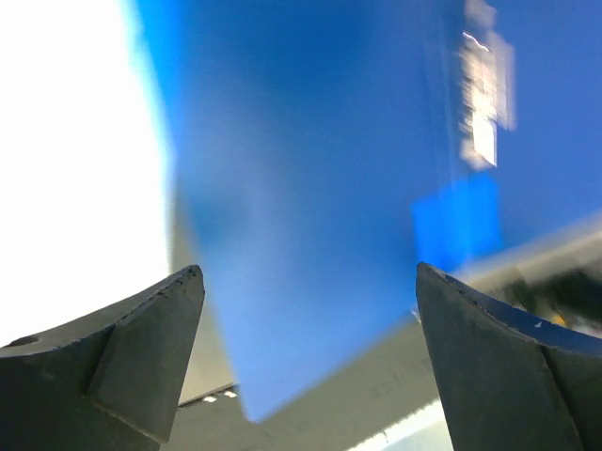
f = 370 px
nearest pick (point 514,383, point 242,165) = point 514,383
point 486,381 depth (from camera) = 3.5 inches
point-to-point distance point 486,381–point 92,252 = 8.8 inches
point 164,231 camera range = 9.4 inches
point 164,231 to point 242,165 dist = 2.7 inches
